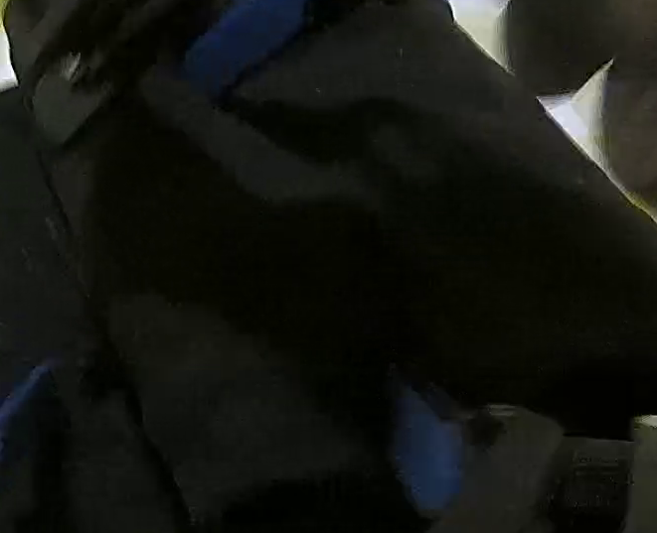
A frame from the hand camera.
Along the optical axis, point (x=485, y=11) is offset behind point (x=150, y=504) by 10.7in.
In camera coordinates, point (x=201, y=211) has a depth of 6.9in.
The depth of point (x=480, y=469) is 3.4in.
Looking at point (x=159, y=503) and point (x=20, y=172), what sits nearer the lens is point (x=159, y=503).
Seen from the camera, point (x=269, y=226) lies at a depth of 6.8in.
